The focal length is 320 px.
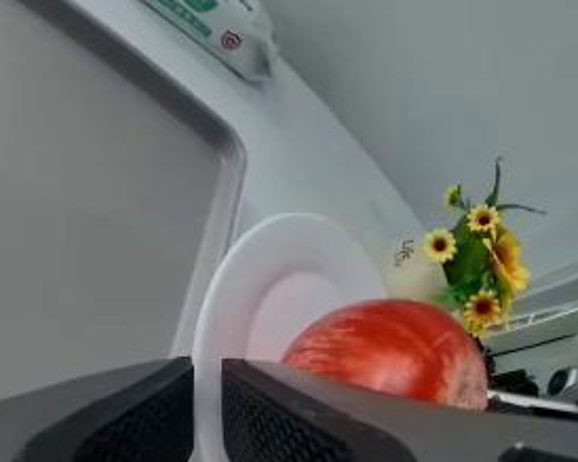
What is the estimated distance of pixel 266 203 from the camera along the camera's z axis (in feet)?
0.90

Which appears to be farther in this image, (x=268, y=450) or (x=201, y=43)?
(x=201, y=43)

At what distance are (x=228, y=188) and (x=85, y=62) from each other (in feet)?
0.40

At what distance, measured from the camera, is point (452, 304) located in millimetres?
378

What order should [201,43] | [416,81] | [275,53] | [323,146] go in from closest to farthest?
[201,43], [275,53], [323,146], [416,81]

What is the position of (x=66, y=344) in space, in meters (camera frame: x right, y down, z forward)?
(-0.086, 0.049, 0.104)

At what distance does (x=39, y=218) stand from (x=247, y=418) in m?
0.12

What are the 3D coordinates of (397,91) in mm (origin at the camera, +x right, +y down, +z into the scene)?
(231, -277, 631)

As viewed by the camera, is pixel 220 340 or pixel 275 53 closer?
pixel 220 340

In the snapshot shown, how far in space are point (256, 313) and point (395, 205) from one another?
53.1 centimetres

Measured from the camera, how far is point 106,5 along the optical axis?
0.20m

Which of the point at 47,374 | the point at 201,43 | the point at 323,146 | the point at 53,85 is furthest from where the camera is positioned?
the point at 323,146

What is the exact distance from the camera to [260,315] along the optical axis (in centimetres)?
14.1

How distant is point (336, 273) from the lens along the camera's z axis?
17.3 cm

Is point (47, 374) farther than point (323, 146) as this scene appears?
No

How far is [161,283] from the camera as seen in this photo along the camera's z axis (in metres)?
0.15

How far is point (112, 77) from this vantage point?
163 mm

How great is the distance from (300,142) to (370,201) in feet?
0.58

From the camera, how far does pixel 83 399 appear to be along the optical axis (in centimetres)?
6.9

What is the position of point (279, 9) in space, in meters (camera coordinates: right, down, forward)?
(0.002, -0.373, 0.478)

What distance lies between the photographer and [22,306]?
94 millimetres

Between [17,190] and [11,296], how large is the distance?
4.7cm

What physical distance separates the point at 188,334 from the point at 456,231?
35.9 cm
